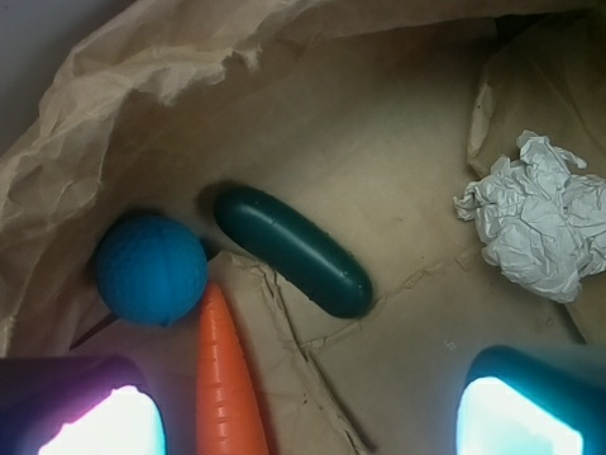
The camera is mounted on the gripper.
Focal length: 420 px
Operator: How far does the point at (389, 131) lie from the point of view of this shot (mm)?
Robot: Roughly 177 millimetres
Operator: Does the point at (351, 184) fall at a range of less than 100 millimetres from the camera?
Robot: Nope
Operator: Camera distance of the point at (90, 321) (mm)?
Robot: Roughly 173 millimetres
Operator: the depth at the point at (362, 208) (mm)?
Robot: Roughly 177 millimetres
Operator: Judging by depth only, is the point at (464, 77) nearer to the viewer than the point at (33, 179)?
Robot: Nope
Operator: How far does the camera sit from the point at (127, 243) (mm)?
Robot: Roughly 139 millimetres
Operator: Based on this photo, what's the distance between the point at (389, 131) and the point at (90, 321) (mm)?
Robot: Roughly 150 millimetres
